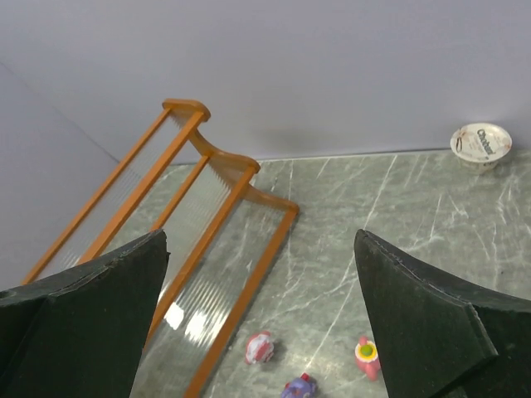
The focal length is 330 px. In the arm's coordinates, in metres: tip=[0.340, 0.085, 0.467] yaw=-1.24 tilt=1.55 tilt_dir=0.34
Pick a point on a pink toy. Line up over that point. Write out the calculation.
Pink toy: at (367, 361)
Where the gripper would land: (383, 387)
Offset right in the picture ≈ -0.010 m
Offset up in the picture ≈ 0.024 m
Picture right, in the arm's axes = (cos(yaw), sin(yaw)) = (cos(-1.24), sin(-1.24)) = (0.325, -0.946)
Picture up, in the arm's axes = (-sin(yaw), cos(yaw)) = (0.946, 0.325)
Move = offset right × picture right + offset up × picture up = -0.010 × (0.325, -0.946) + 0.024 × (0.946, 0.325) = (0.019, 0.017) m
Goal = tip + move = (0.340, 0.085) + (0.019, 0.017) = (0.359, 0.102) m
Length of the move = √(0.019² + 0.017²) = 0.025 m
Lined up before moving (within 0.02 m)? 0.025 ≥ 0.02, so no
